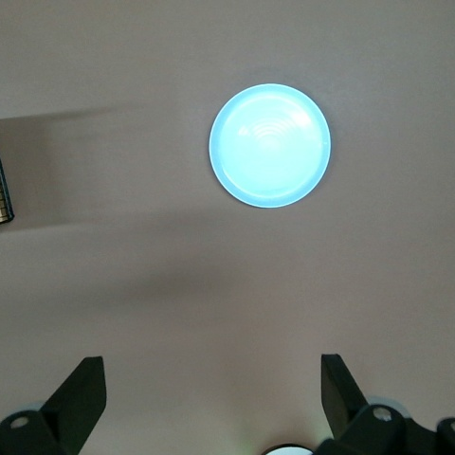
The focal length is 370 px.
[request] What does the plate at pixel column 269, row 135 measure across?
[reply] 18.6 cm
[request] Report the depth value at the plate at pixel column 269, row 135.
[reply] 56.7 cm
